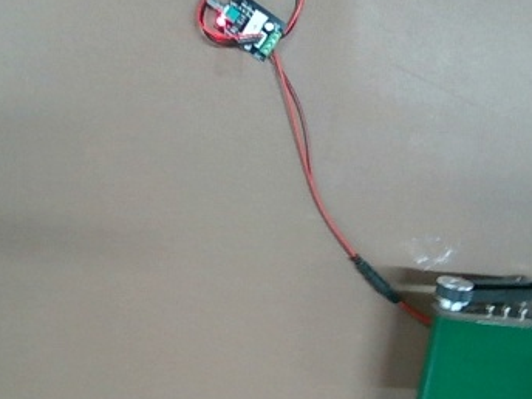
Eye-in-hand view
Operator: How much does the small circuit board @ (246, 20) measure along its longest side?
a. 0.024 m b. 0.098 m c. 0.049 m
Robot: c.
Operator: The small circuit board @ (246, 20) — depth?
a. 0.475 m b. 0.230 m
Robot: a.
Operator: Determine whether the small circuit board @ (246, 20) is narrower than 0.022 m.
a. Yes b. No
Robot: b.
